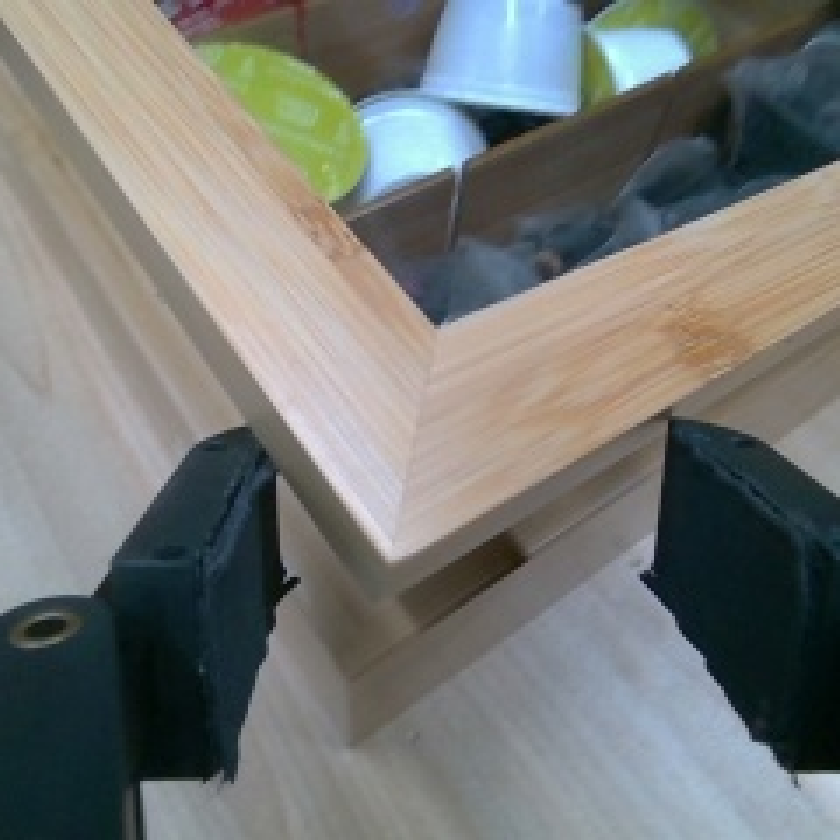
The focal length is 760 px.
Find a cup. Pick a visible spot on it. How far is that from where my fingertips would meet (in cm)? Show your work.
Where the fingertips would meet: at (465, 464), depth ≈ 11.2 cm
Cup: at (505, 43), depth ≈ 20.0 cm
Forward = object depth - fingertip depth = 20.0 - 11.2 = 8.8 cm
Right of the fingertips ≈ 1.8 cm
Down from the fingertips ≈ -10.6 cm
Distance = √(forward² + right² + down²) = √(8.8² + 1.8² + (-10.6)²) = 13.9 cm
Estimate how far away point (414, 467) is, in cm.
8.5
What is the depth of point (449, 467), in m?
0.085
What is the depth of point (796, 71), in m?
0.197
